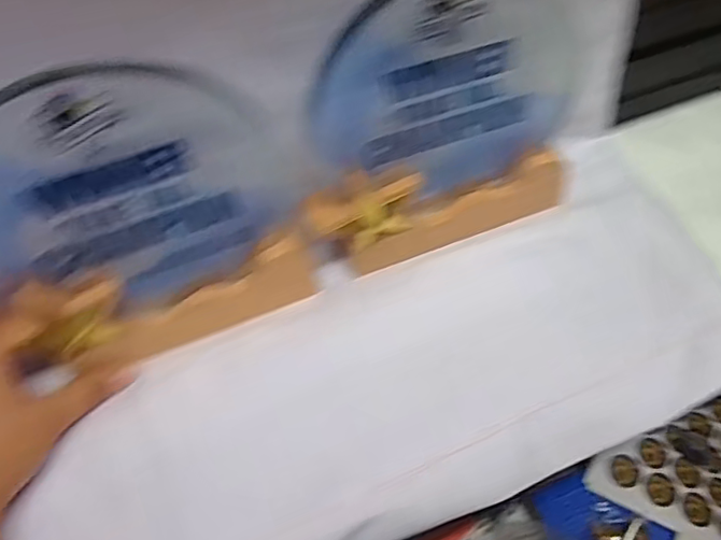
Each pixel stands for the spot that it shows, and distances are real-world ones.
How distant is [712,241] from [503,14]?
226 mm

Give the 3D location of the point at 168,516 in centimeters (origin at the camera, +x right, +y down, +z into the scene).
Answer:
(-10.7, 14.0, 37.1)

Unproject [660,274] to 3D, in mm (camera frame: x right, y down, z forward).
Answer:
(211, 3, 426)

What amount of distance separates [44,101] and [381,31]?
0.561ft

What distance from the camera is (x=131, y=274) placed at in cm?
40.4

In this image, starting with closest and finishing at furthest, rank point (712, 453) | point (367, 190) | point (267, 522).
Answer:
1. point (267, 522)
2. point (367, 190)
3. point (712, 453)

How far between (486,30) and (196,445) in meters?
0.30

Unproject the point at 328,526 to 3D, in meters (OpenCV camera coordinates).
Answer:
(-0.017, 0.147, 0.366)

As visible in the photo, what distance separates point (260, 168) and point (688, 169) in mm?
335

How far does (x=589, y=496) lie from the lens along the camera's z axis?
68.3cm

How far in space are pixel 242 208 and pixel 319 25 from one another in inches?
4.71

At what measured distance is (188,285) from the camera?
1.408 feet

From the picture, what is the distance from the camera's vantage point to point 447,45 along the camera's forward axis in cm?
36.0

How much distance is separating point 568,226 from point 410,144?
5.68 inches

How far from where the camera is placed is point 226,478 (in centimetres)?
38.2

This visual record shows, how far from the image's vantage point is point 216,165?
1.241 ft

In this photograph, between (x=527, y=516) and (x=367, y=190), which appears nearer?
(x=367, y=190)

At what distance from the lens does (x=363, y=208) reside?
0.41 meters

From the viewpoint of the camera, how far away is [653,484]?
0.68 meters

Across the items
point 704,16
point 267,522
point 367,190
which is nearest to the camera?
point 267,522

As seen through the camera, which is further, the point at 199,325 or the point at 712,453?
the point at 712,453

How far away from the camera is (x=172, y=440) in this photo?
389mm
